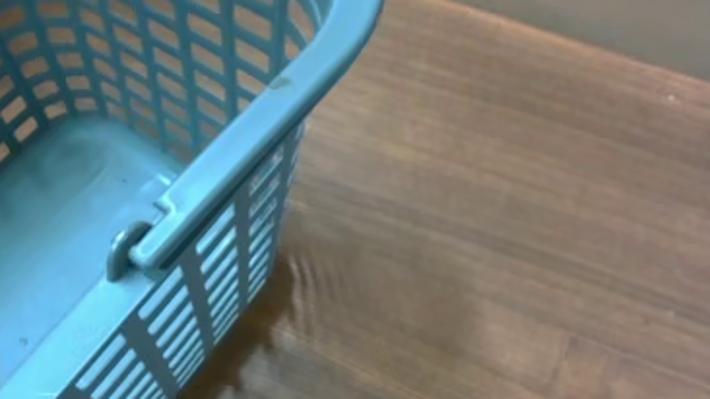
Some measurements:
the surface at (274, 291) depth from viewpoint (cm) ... 47.8
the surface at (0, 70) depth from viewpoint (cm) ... 42.5
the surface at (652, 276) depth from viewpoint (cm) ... 51.2
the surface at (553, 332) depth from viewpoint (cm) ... 48.2
